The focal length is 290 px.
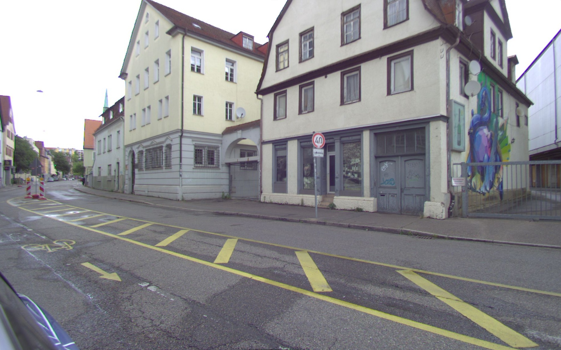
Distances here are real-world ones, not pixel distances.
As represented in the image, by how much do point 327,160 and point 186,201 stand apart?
25.2 feet

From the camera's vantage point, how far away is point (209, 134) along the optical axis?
19860 mm

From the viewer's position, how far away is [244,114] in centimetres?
1685

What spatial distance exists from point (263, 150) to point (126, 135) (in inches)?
417

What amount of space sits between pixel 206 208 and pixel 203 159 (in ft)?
31.4

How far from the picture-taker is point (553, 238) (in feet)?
22.8

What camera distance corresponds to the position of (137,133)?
62.1ft

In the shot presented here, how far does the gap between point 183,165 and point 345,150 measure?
1224 centimetres

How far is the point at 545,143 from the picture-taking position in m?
30.4

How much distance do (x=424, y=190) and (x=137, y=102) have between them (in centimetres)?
1727

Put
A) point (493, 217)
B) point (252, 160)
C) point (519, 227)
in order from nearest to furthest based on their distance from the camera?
1. point (519, 227)
2. point (493, 217)
3. point (252, 160)

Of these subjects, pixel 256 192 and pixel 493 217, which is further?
pixel 256 192

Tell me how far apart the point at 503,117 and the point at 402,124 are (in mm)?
38124

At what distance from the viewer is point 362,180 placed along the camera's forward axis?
39.8ft

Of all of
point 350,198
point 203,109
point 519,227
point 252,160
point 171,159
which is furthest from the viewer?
point 203,109

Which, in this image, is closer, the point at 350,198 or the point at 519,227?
the point at 519,227

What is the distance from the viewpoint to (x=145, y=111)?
1839 cm

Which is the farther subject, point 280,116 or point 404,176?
point 280,116

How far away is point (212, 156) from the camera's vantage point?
19.2 meters

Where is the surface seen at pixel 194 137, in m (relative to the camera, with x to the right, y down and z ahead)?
(-5.69, -2.52, 20.40)

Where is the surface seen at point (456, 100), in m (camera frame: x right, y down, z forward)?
(9.79, -3.92, 15.87)

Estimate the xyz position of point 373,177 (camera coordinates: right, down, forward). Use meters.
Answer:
(3.96, 0.12, 11.81)

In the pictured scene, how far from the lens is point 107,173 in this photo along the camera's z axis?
22173 millimetres
